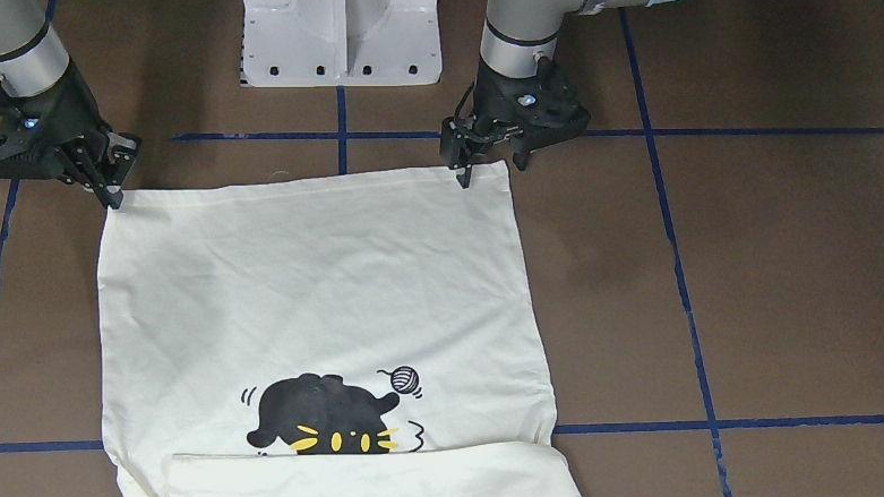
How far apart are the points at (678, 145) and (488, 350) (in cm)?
39.8
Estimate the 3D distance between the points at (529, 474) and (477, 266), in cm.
26.1
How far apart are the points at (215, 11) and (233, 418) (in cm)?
59.2
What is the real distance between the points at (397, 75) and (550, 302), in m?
0.373
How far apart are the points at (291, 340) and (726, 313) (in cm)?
50.9
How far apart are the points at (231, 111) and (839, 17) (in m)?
0.879
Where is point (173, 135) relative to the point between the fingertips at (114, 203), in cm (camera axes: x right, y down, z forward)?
3.1, -10.6, 12.0
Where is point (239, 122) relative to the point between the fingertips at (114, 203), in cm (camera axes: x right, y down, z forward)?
11.0, -12.6, 13.7
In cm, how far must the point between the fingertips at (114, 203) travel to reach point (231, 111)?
22.4
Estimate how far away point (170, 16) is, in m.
1.070
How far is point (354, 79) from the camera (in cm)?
102.7
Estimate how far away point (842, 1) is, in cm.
114.4
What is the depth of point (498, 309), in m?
0.900
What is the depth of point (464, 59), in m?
1.065
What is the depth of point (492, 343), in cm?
88.3
